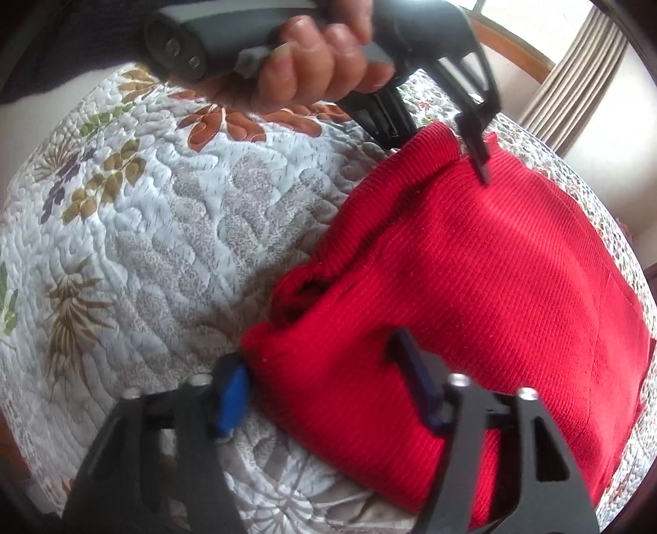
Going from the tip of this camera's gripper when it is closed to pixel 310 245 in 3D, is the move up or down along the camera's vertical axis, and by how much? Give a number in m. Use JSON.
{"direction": "up", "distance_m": 0.050}

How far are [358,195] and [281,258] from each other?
0.055m

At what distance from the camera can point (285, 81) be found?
8.1 cm

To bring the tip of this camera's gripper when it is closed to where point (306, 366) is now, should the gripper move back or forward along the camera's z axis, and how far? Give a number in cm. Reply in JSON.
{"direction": "back", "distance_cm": 3.0}

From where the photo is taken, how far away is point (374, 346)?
0.110 metres

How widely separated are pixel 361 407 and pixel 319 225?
104 mm

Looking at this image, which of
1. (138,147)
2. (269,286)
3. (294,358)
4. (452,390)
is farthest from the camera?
(138,147)

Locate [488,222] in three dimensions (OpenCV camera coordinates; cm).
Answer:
(10.4, -3.0, 13.9)

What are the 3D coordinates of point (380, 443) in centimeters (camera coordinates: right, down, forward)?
(2.2, 7.7, 9.0)

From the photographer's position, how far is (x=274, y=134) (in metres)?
0.180

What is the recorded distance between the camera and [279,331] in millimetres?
102

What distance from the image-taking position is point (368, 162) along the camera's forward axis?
0.599ft

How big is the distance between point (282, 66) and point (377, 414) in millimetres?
152

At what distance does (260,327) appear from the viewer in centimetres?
10.7

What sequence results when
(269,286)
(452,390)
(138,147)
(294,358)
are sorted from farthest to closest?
(138,147)
(269,286)
(294,358)
(452,390)

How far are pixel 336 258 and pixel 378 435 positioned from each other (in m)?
0.087

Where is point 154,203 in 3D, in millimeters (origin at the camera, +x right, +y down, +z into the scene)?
(-122, -46, 140)

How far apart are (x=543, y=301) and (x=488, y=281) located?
0.053m

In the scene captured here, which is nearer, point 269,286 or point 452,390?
point 452,390

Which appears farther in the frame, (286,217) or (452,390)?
(286,217)

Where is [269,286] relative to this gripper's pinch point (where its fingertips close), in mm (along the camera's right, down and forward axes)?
(-34, -27, 3)

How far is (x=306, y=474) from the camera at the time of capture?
0.308ft

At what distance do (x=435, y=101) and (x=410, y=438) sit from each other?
14.26 inches

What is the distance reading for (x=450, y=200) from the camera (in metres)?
0.143

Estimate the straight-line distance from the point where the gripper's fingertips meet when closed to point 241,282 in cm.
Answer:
5.7

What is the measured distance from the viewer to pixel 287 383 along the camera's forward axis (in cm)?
9.6

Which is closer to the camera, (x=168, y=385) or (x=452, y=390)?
(x=452, y=390)
